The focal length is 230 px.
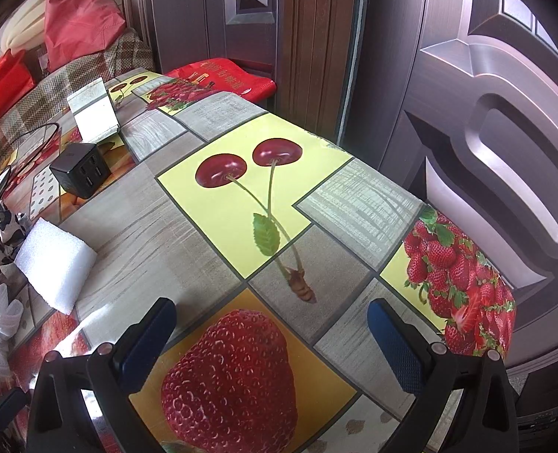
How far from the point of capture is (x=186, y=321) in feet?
0.337

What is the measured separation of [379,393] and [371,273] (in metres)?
0.066

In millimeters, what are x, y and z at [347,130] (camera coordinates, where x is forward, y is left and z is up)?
(334, -111, 155)

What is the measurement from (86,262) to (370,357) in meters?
0.180

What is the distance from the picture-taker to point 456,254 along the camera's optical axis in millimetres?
120

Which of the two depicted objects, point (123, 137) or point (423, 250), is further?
point (123, 137)

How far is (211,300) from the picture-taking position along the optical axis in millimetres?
110

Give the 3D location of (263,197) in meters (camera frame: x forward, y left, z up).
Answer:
(0.148, 0.010, 0.019)

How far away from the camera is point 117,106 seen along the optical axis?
0.890 feet

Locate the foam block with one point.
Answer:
(54,263)

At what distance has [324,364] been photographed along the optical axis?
0.305 feet

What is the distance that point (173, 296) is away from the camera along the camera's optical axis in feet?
0.360

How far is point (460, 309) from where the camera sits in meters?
0.099

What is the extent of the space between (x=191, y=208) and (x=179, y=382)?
10.7cm

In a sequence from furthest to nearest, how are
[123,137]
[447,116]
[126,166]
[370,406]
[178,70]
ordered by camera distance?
[178,70], [447,116], [123,137], [126,166], [370,406]

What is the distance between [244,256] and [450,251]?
0.441 feet

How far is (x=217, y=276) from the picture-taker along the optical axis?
118 mm

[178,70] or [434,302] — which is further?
[178,70]
